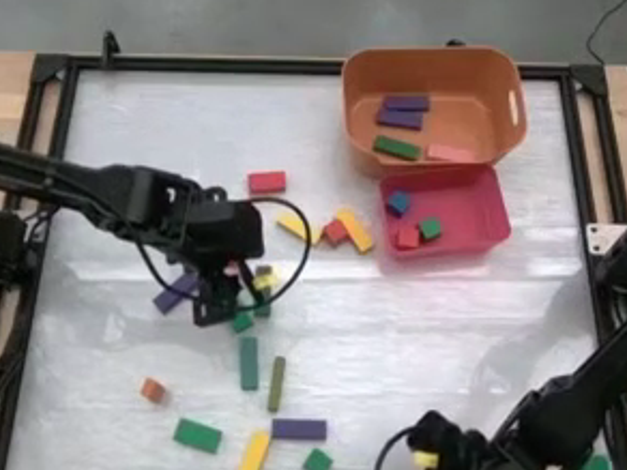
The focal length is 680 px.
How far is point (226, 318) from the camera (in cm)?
82.5
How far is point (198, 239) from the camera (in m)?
0.752
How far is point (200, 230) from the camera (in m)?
0.749
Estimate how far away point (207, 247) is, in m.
0.757
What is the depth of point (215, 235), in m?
0.743
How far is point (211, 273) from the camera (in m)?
0.858
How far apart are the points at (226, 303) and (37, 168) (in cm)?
27.6
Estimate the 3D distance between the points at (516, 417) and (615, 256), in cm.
34.6
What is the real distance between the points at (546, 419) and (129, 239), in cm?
46.5
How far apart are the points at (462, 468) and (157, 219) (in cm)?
43.5
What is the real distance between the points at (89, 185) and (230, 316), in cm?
24.0
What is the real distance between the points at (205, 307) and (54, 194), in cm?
24.3
